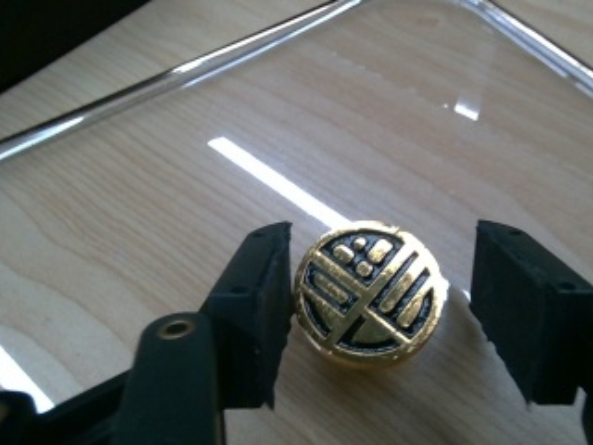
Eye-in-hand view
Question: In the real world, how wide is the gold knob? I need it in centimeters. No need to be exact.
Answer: 3 cm

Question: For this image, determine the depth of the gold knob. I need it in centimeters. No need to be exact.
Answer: 9 cm

